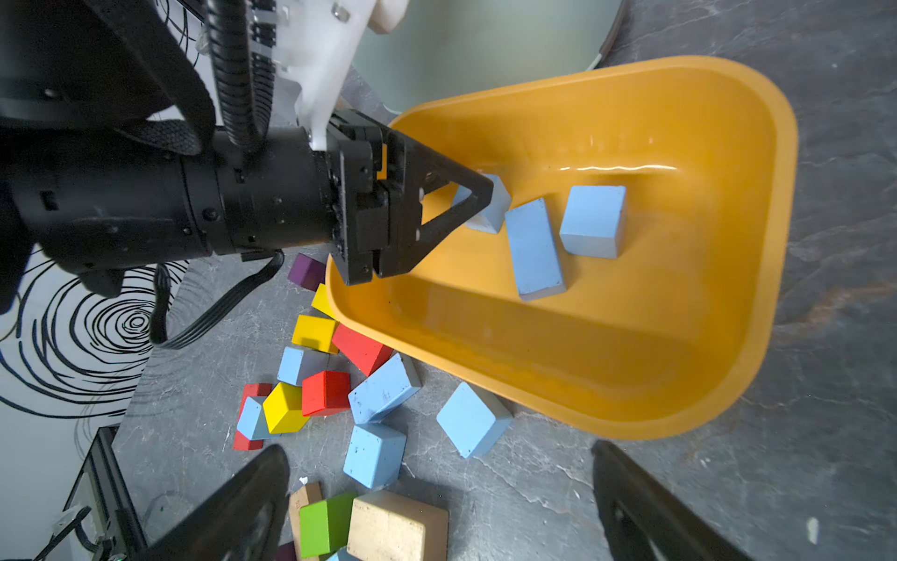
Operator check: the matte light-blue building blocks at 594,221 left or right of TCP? The matte light-blue building blocks at 594,221? right.
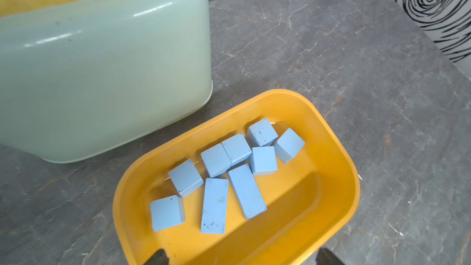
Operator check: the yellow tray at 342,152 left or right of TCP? The yellow tray at 342,152? right.
